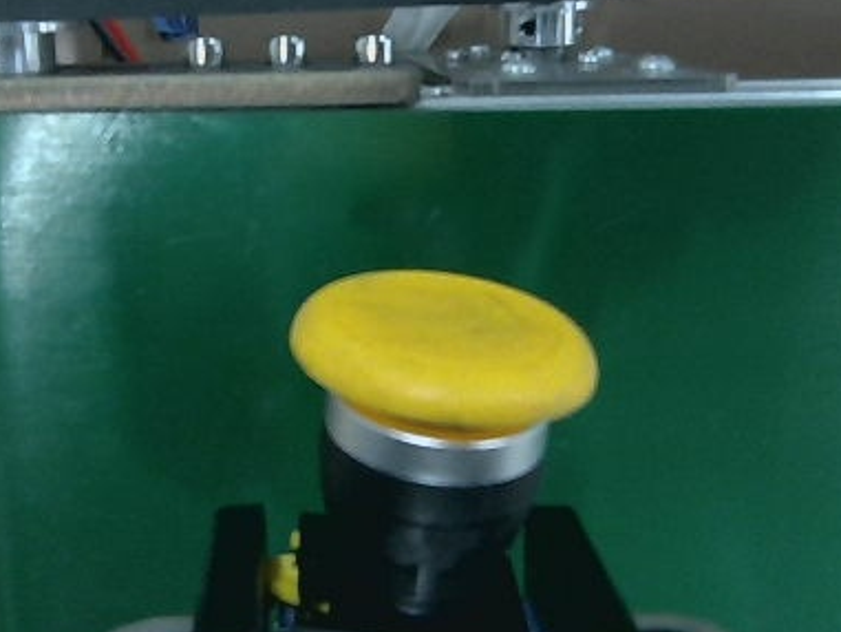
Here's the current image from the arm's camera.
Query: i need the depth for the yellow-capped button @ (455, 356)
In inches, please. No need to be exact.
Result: about 5 inches
